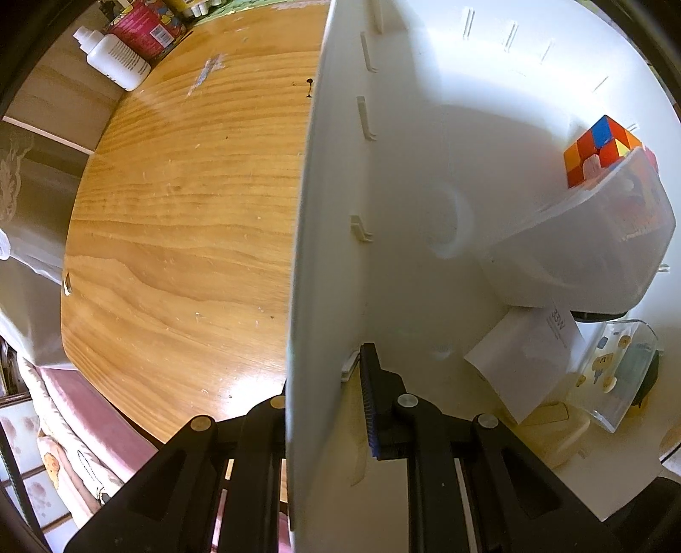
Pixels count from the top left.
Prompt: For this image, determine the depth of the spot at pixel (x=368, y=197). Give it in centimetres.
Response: 13.2 cm

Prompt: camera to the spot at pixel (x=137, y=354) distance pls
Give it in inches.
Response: 6.3 in

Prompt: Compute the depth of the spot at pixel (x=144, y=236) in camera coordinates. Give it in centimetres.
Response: 15.9 cm

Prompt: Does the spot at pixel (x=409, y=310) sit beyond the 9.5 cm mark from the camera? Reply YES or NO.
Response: YES

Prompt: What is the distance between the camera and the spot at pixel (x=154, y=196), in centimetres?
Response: 15.8 cm

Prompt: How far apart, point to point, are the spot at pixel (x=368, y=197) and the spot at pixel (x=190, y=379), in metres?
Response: 0.164 m

